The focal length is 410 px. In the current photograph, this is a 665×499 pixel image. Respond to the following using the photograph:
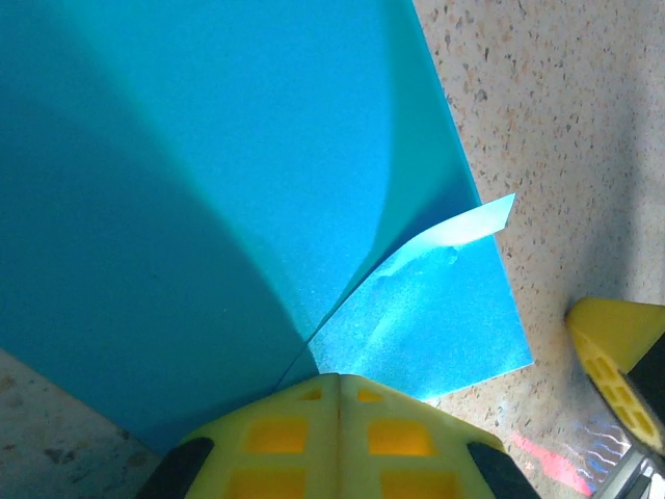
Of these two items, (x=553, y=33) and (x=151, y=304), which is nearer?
(x=151, y=304)

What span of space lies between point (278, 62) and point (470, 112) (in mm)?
67

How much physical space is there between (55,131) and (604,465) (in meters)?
0.385

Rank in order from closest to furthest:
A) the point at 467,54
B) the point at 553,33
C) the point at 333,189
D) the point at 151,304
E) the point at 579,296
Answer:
the point at 151,304 < the point at 333,189 < the point at 467,54 < the point at 553,33 < the point at 579,296

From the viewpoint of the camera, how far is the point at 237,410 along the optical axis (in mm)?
75

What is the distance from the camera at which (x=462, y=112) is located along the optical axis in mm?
115

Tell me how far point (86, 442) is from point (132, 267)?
0.028 meters

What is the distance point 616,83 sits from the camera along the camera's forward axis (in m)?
0.199

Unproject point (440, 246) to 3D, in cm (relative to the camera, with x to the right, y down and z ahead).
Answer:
(2.9, -0.1, 11.1)

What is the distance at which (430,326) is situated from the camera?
0.374 ft

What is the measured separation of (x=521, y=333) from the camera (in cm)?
14.9

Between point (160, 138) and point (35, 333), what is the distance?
3.2 cm

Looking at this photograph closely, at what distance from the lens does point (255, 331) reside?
0.253 ft

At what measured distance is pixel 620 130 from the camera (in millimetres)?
215

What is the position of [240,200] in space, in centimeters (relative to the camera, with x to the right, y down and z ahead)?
(-1.6, -0.9, 7.2)

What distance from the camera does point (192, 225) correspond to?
67 millimetres

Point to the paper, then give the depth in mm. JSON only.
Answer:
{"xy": [208, 188], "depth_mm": 68}

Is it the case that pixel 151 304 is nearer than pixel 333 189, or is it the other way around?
pixel 151 304
